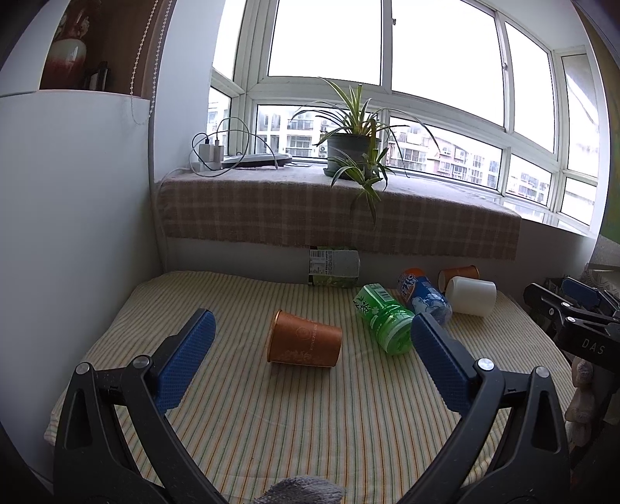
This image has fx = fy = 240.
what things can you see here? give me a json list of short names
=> ["copper-coloured cup", "green bottle", "blue and orange bottle", "white cylinder", "potted plant", "windows", "striped cloth", "plaid cloth", "cables", "gripper fingers"]
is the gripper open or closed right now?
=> it's open, with its two fingers spread wide apart.
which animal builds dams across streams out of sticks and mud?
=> a beaver
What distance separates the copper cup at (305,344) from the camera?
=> 26.2 cm
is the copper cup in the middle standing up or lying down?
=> it's lying on its side.
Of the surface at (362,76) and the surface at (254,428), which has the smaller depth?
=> the surface at (254,428)
